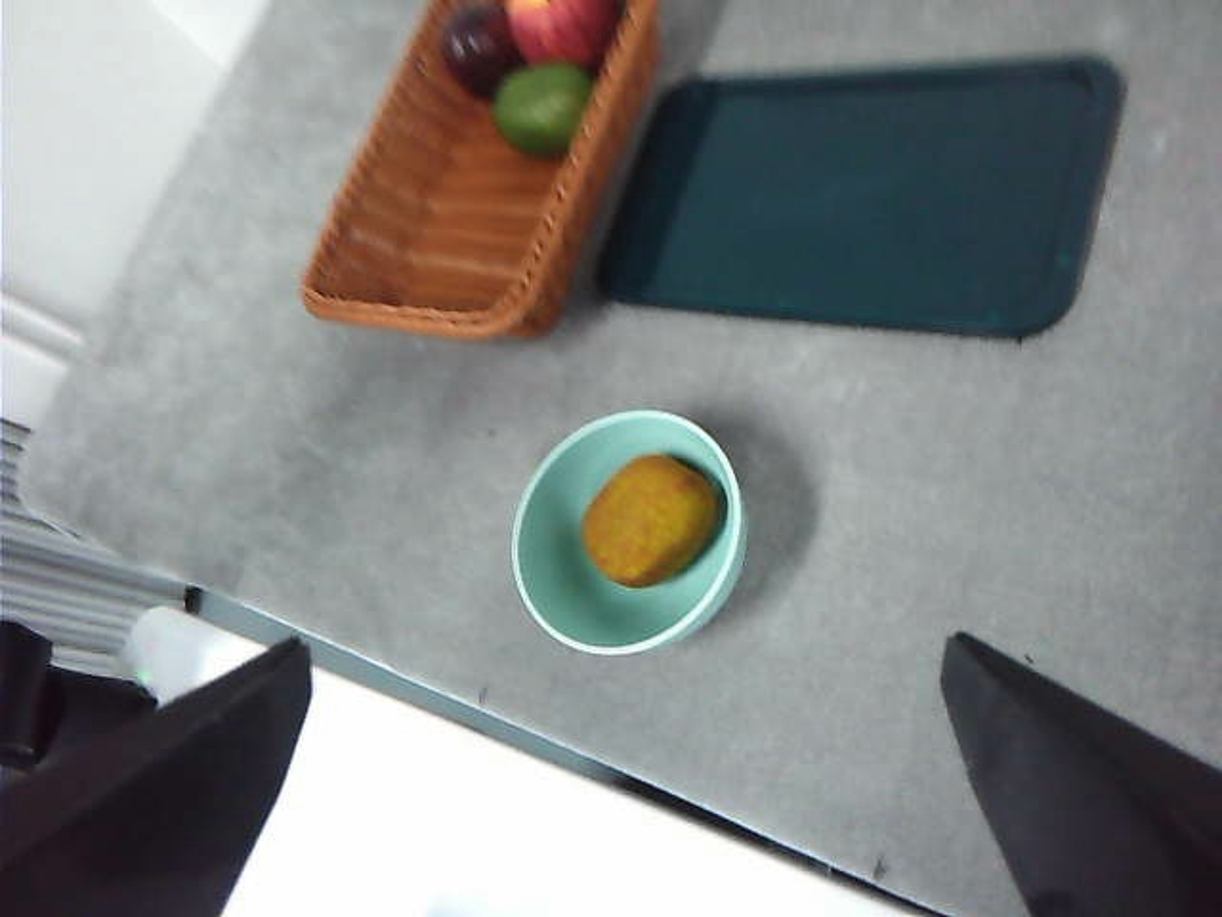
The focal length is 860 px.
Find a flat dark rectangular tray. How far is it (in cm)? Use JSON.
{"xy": [869, 191], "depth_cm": 47.4}
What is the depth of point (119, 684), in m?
0.568
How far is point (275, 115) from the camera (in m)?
0.775
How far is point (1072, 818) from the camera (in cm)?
9.2
